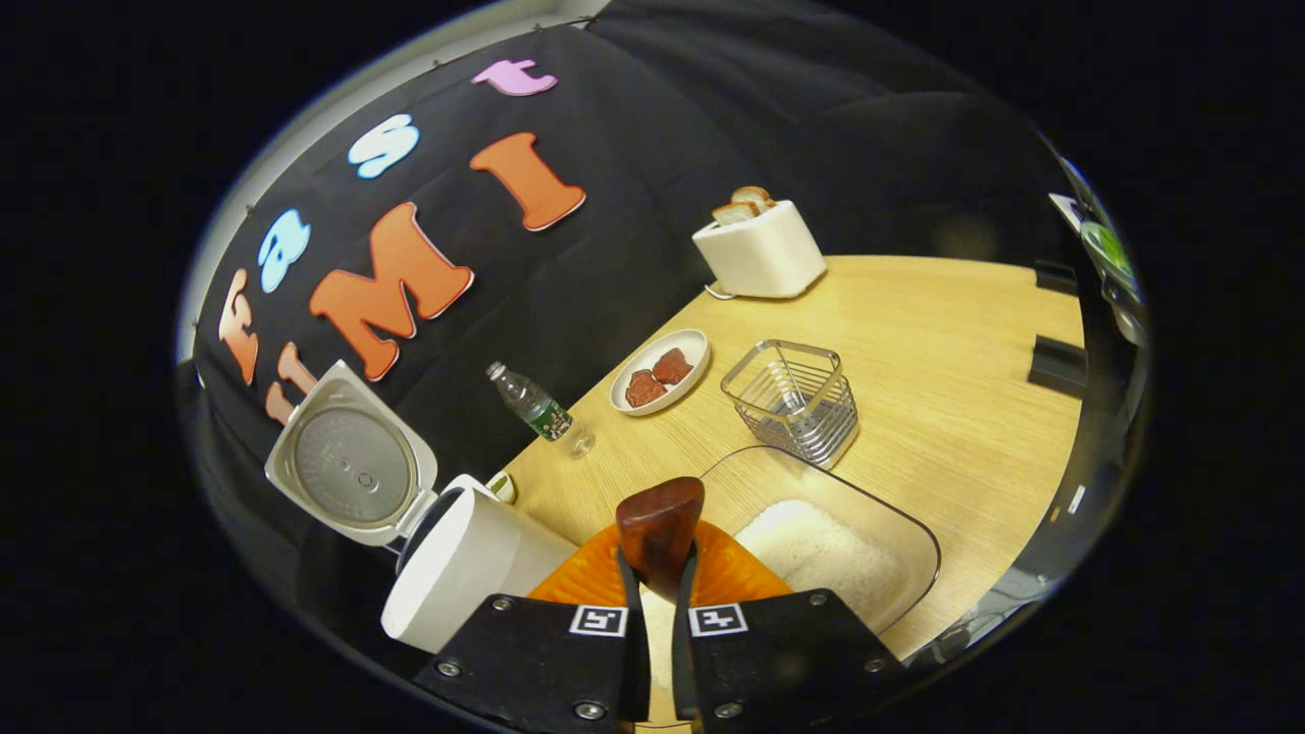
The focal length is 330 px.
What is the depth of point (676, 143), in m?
0.65
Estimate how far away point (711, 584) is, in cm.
8.3
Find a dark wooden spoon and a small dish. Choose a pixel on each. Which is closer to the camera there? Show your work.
Dark wooden spoon: at (659, 513), depth ≈ 9.4 cm
Small dish: at (690, 339), depth ≈ 57.8 cm
Compare the depths: 9.4 < 57.8
Closer to the camera: dark wooden spoon
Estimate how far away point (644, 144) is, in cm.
62.0
